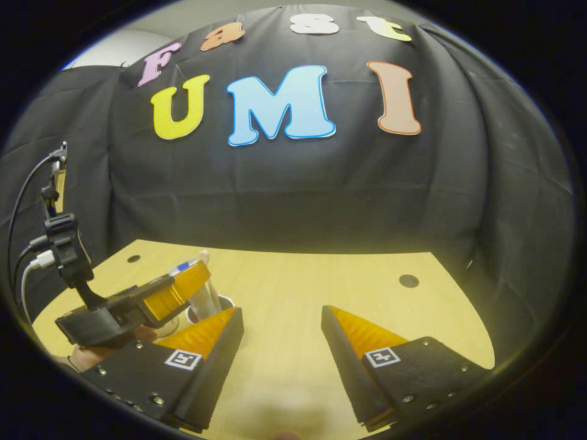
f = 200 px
- I'd like the distance from the camera to point [200, 103]. (Unit: inches) Answer in JSON.
- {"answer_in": 21.6}
- I'd like the distance from the camera to point [255, 184]. (Unit: inches) Answer in JSON.
- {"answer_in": 24.0}
- I'd like the distance from the camera to point [371, 247]. (Unit: inches) Answer in JSON.
- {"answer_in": 24.0}
- I'd like the distance from the camera to point [265, 257]. (Unit: inches) Answer in JSON.
- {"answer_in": 21.5}
- I'd like the distance from the camera to point [427, 283]. (Unit: inches) Answer in JSON.
- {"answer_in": 14.5}
